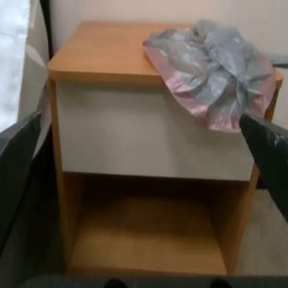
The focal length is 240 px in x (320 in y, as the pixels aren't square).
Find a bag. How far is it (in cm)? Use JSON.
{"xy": [216, 69], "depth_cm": 37.3}
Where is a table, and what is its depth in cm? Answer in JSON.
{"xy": [102, 52], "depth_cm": 46.7}
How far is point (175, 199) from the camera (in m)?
0.72
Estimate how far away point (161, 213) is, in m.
0.68
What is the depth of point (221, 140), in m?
0.43
